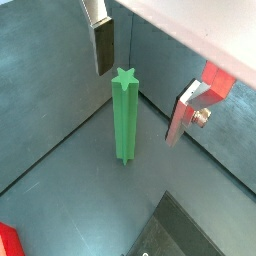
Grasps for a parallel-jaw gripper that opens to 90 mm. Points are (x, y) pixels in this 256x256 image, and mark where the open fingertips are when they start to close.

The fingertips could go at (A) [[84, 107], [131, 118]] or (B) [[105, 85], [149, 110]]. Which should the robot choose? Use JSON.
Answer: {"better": "B", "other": "slips"}

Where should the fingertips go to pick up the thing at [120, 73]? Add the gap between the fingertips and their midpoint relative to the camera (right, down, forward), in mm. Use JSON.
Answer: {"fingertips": [[105, 100], [144, 100]], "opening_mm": 56, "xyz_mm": [0, -30, 224]}

